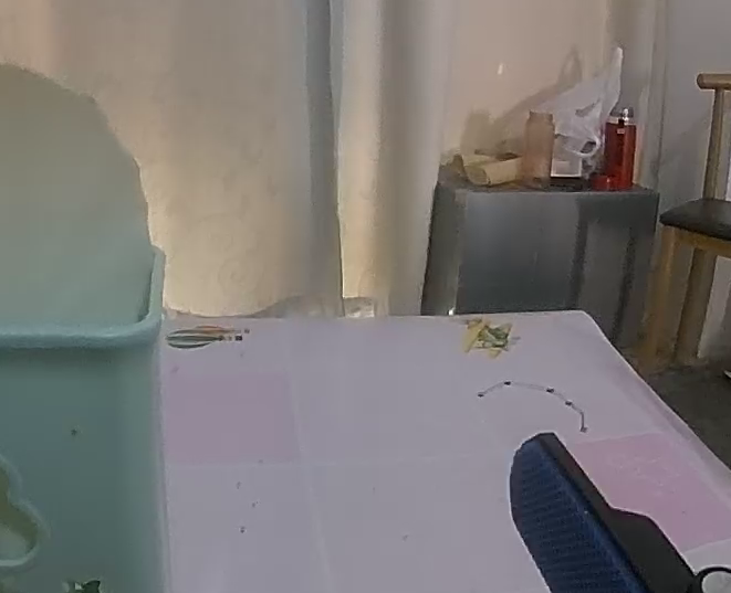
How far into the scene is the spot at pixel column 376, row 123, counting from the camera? 140.1 centimetres.
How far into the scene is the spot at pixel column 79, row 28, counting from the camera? 117.5 centimetres.
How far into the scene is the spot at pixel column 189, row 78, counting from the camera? 126.8 centimetres.
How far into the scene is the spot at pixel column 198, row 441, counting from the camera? 34.3 centimetres.
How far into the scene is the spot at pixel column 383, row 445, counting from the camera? 35.6 centimetres.
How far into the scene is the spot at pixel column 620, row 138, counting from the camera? 143.0 centimetres.
